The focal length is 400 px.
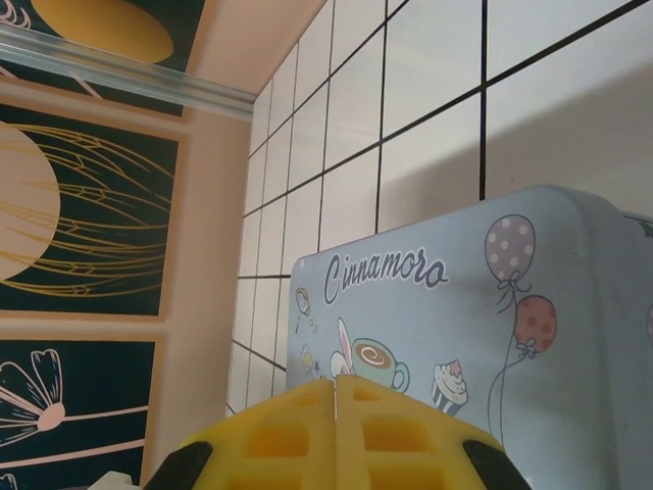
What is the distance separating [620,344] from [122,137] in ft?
2.44

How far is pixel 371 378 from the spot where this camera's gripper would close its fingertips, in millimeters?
61

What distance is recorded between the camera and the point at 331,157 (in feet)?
1.25

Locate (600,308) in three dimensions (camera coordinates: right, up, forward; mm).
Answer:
(56, -12, 81)

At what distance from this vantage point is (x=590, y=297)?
3.24 inches

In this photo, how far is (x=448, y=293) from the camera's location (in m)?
0.12

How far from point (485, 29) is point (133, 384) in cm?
68.1

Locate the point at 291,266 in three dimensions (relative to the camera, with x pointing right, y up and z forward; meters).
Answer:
(-0.039, -0.019, 0.446)

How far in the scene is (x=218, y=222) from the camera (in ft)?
2.39

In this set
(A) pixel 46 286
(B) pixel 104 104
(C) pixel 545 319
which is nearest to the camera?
(C) pixel 545 319

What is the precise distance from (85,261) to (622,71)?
2.296 ft

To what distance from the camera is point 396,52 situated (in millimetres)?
300

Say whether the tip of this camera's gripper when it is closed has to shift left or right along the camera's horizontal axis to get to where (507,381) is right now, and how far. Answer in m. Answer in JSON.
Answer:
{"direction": "right", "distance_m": 0.042}

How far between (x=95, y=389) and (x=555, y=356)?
71.0 centimetres

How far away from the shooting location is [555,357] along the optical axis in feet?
0.29

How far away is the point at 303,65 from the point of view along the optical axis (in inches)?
18.95

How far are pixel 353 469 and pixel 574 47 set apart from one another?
19.4cm

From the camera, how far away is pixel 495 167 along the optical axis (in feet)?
0.67

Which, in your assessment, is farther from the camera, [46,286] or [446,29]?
[46,286]

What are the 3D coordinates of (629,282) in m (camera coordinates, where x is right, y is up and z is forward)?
(0.065, -0.007, 0.086)

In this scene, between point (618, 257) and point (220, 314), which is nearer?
point (618, 257)

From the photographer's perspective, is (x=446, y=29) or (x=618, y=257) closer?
(x=618, y=257)

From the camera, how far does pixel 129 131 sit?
0.68m

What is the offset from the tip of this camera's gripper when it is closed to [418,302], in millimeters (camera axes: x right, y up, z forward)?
(28, 17, 37)

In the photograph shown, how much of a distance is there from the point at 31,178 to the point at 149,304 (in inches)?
10.35

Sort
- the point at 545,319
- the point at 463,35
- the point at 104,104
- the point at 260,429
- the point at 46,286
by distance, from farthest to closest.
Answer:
the point at 104,104
the point at 46,286
the point at 463,35
the point at 545,319
the point at 260,429

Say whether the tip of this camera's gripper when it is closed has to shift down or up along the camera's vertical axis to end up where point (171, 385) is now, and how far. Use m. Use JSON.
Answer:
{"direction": "down", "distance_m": 0.194}
